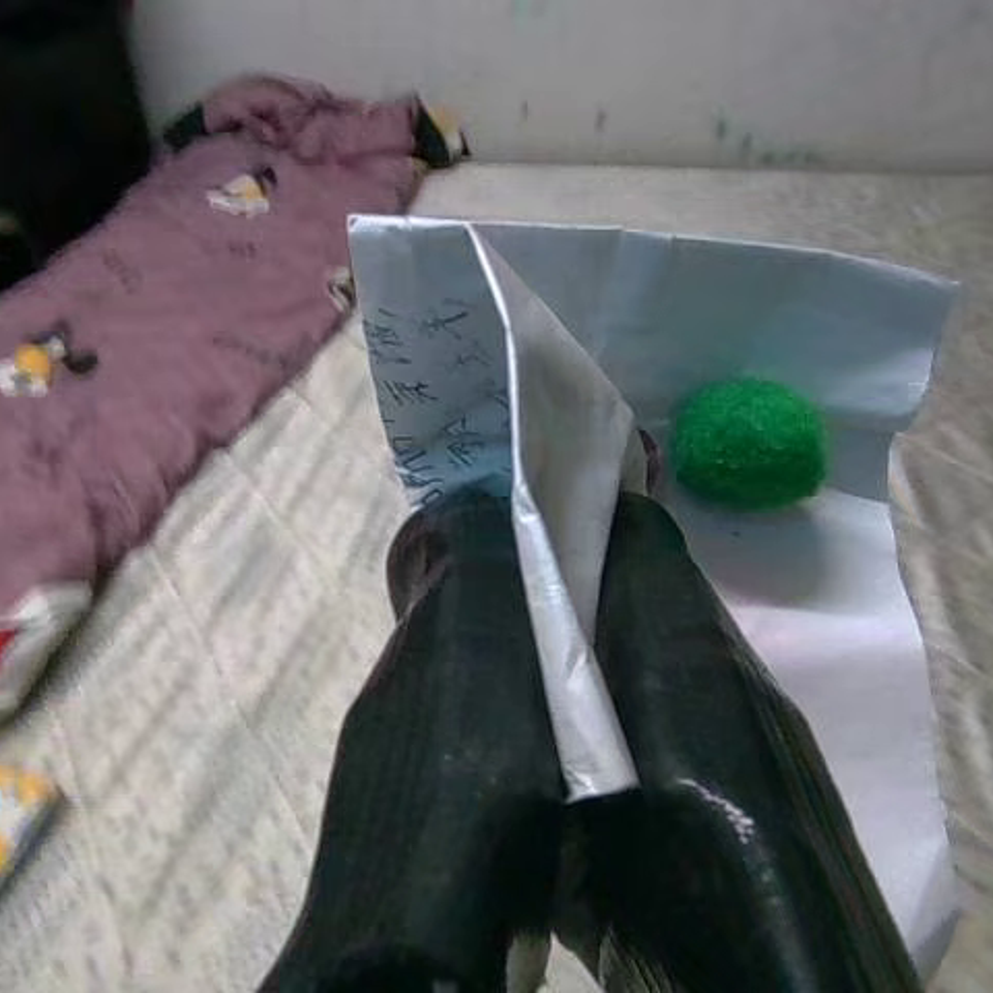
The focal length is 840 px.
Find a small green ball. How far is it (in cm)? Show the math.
Location: (751, 443)
Endpoints: (667, 443), (826, 443)
Apparent span = 826 - 667 = 159 px
True span ≈ 2.1 cm
Distance from the camera = focal length * true span / apparent span = 840 * 2.1 / 159 = 11.1 cm
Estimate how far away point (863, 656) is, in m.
0.12
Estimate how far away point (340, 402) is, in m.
0.82
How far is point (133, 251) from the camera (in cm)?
107.3
